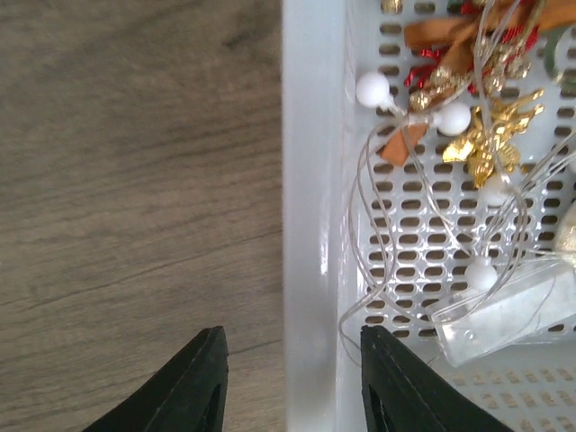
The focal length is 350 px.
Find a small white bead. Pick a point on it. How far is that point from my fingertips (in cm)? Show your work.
Where the fingertips would meet: pixel (293, 347), depth: about 9.5 cm
Small white bead: pixel (373, 85), depth: about 16.2 cm
Ahead = object depth - fingertip depth = 16.2 - 9.5 = 6.7 cm
Right of the fingertips: about 3.7 cm
Down from the fingertips: about -9.6 cm
Total distance = sqrt(ahead^2 + right^2 + down^2) = sqrt(6.7^2 + 3.7^2 + (-9.6)^2) = 12.3 cm
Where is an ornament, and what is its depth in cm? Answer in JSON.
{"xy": [472, 148], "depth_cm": 17.7}
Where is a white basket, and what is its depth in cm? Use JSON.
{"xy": [518, 400], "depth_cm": 17.6}
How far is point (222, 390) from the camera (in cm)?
9.1
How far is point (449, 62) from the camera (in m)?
0.160
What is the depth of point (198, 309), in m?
0.199
